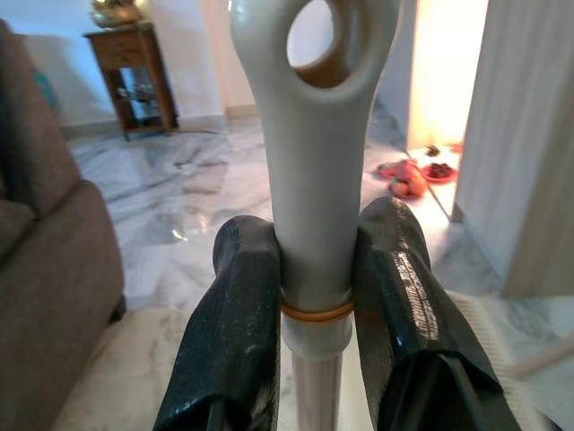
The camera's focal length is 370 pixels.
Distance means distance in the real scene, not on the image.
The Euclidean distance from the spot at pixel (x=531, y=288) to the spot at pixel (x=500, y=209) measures 23.7 centimeters.
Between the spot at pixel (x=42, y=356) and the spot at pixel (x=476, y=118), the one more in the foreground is the spot at pixel (x=42, y=356).
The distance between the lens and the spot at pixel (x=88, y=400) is 90.2 centimeters.
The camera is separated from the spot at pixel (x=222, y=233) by 11.4 centimeters.
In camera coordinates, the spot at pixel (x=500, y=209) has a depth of 101.2 centimeters.
